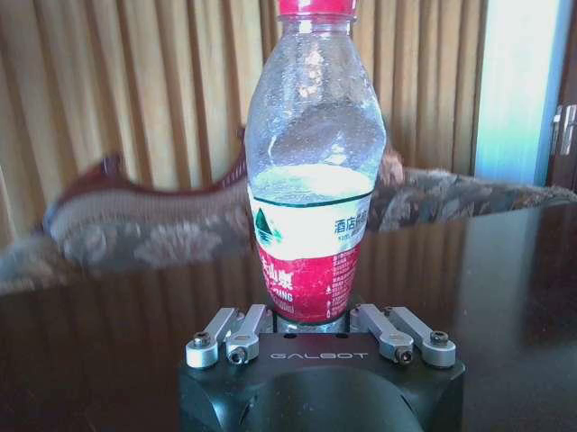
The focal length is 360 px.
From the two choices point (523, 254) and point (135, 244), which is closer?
point (523, 254)

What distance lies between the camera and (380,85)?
2.401 m

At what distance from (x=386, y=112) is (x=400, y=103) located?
0.556ft

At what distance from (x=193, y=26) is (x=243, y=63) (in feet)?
1.065

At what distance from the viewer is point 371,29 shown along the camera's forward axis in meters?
2.269

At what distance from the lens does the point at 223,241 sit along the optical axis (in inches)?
55.57

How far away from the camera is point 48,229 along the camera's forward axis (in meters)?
1.409

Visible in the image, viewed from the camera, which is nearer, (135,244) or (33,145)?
(135,244)

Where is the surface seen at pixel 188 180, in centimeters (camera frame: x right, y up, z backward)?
(-60.5, 23.9, -212.0)

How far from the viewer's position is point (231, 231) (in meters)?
1.434

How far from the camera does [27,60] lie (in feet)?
5.678

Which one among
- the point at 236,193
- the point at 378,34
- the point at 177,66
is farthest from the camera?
the point at 378,34

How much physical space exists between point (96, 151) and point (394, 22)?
2027 millimetres

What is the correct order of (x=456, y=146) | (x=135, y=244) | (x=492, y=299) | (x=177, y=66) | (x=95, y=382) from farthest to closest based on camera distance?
(x=456, y=146) → (x=177, y=66) → (x=135, y=244) → (x=492, y=299) → (x=95, y=382)

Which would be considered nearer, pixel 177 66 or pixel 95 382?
pixel 95 382

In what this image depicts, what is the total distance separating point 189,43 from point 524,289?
80.91 inches

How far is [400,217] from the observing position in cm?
138.4

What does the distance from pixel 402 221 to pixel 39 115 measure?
1850 millimetres

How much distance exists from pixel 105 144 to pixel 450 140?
2.345 meters

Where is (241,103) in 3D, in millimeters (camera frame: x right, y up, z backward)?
(-291, 698, -2104)

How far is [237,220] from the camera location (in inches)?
57.57

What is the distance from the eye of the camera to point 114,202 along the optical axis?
1.443 meters

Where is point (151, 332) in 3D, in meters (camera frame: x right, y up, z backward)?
(-0.123, -0.100, -0.315)
